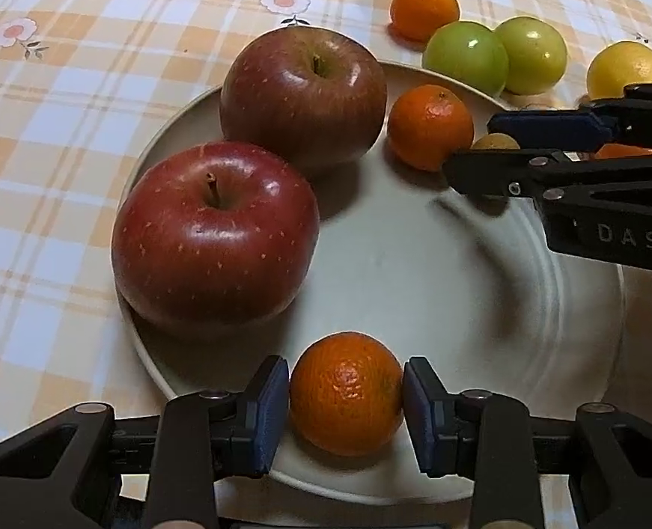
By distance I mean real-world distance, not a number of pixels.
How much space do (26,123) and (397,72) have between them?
0.182 m

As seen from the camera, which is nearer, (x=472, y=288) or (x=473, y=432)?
(x=473, y=432)

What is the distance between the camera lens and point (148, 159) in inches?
8.04

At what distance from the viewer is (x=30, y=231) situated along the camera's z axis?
0.685ft

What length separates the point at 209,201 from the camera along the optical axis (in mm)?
157

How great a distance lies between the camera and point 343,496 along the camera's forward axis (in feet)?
0.474

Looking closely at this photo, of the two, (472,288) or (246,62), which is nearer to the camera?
(246,62)

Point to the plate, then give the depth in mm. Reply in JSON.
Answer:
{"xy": [415, 271], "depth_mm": 223}

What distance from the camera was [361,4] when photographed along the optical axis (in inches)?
13.00

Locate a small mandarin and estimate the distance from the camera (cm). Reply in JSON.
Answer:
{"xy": [346, 394], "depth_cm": 14.6}

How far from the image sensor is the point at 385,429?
0.147 meters

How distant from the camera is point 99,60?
0.879ft

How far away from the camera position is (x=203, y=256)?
0.146 m

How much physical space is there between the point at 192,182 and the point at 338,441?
84mm

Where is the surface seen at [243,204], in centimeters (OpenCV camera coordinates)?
(-2.4, -1.7, 15.9)

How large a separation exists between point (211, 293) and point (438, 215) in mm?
124

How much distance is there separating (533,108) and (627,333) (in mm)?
145

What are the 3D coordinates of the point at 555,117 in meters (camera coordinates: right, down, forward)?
(0.098, -0.062, 0.218)
